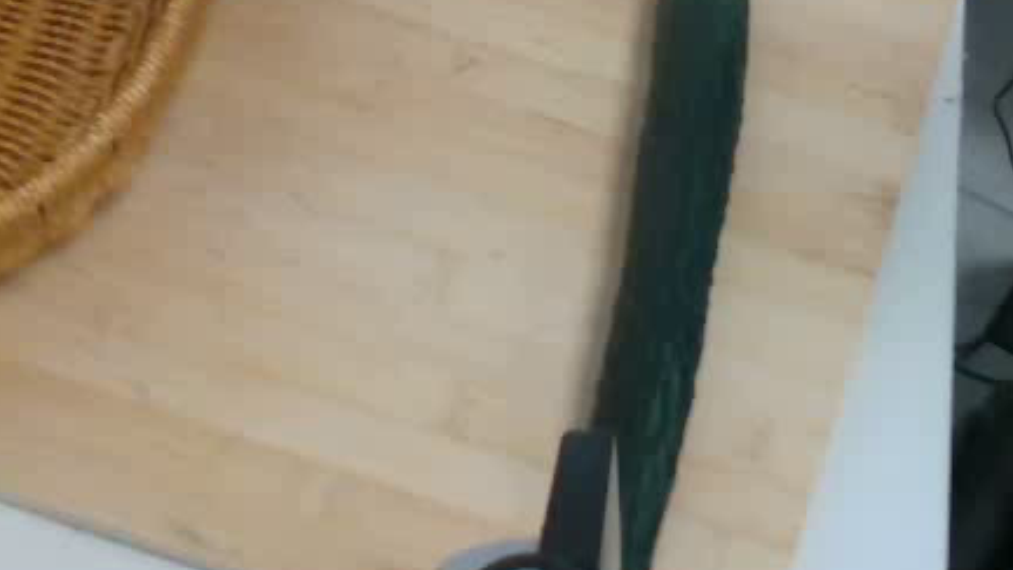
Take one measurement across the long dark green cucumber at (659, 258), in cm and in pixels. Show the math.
Physical size ≈ 3.5 cm
Edge pixels: (626, 253), (714, 267)
Size in pixels = sqrt((714 - 626)^2 + (267 - 253)^2) = 89 px
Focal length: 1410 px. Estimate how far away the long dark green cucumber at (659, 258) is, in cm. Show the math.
Depth = focal length * physical size / size in pixels = 1410 * 3.5 / 89 = 55.4 cm
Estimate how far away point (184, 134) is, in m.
0.56
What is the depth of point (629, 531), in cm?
50.3
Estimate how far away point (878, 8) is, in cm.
64.0
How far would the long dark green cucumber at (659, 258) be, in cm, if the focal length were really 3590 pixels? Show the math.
Depth = focal length * physical size / size in pixels = 3590 * 3.5 / 89 = 141.2 cm
